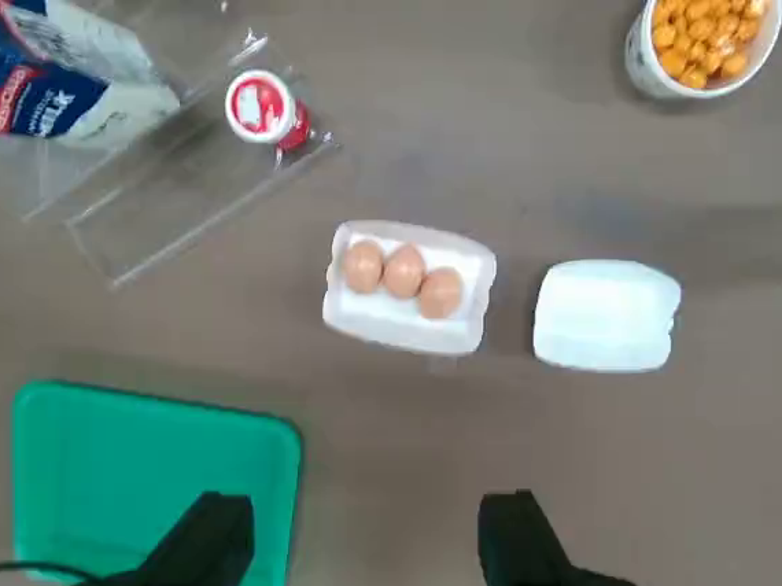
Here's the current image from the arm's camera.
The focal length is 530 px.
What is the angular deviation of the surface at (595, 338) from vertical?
83°
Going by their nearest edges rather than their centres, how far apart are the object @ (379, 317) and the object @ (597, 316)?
2 in
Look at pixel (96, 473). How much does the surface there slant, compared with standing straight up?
90°
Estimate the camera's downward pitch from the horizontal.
80°
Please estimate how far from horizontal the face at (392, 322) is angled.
9°
